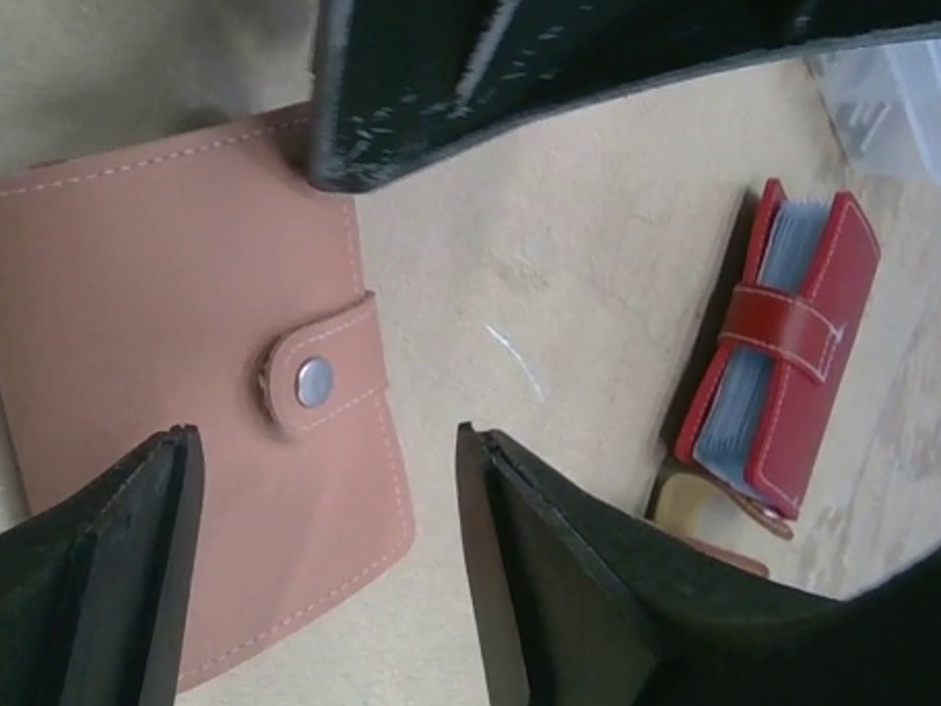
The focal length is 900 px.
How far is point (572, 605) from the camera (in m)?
0.08
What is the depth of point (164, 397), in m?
0.16
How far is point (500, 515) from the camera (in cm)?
10.8
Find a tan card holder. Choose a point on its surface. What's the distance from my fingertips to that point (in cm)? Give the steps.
Where the fingertips would meet: at (330, 402), depth ≈ 14.8 cm
Tan card holder: at (176, 304), depth ≈ 16.3 cm
Forward = object depth - fingertip depth = 16.3 - 14.8 = 1.5 cm
Right of the fingertips ≈ -2.8 cm
Down from the fingertips ≈ -1.5 cm
Total distance = √(forward² + right² + down²) = √(1.5² + (-2.8)² + (-1.5)²) = 3.5 cm
